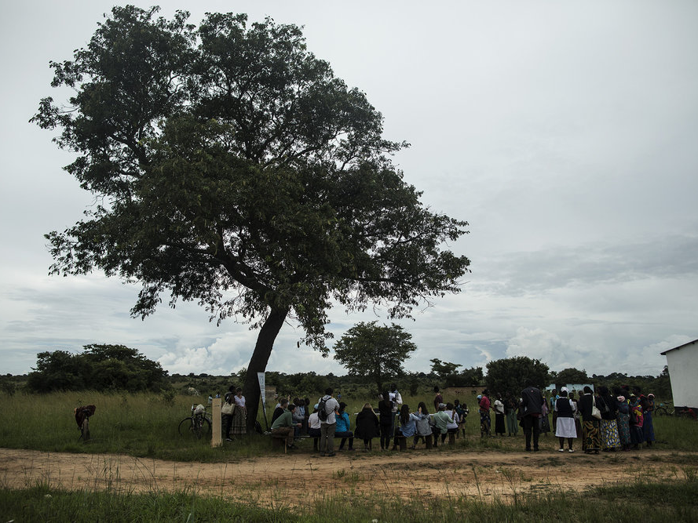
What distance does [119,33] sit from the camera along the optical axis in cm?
1651

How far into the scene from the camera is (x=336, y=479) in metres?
9.76

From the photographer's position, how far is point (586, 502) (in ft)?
23.8

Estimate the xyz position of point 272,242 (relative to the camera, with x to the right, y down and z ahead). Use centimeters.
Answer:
(-239, -59, 1516)

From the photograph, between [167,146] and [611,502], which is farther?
[167,146]

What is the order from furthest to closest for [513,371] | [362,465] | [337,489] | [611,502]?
[513,371] > [362,465] > [337,489] > [611,502]

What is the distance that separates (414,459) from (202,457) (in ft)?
17.5

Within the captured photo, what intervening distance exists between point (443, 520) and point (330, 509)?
1528mm

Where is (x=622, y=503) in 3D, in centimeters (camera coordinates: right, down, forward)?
(402, 356, 716)

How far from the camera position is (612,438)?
44.6 ft

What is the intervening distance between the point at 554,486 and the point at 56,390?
26.3 metres

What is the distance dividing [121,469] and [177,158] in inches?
316

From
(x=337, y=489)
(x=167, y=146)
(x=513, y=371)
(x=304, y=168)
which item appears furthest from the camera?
(x=513, y=371)

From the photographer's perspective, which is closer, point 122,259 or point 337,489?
point 337,489

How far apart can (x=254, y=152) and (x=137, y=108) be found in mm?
4264

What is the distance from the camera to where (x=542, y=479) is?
9.57 meters

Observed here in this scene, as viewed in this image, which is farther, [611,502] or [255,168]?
[255,168]

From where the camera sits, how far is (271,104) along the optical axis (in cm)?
1826

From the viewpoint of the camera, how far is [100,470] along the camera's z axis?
1031 cm

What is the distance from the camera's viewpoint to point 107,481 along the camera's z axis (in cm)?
882

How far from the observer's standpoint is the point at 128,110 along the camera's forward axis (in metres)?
16.8

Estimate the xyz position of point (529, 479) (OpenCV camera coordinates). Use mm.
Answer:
(3546, 4285, 9564)

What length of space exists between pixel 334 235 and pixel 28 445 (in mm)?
10203
